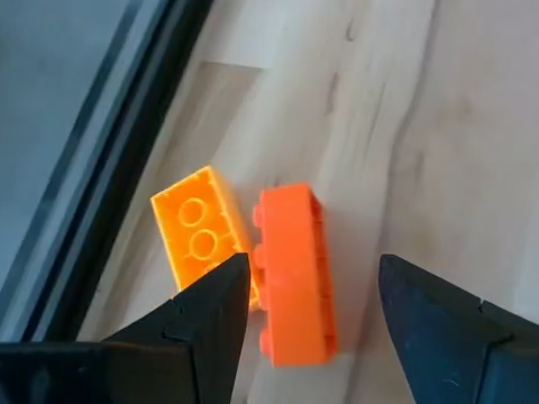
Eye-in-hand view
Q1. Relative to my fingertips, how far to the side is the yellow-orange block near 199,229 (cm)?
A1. 4.7 centimeters left, approximately.

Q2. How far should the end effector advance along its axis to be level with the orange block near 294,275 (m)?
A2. About 0.018 meters along the axis.

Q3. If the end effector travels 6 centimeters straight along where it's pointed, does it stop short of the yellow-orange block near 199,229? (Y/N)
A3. N

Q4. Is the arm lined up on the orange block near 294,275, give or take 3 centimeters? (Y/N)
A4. Y

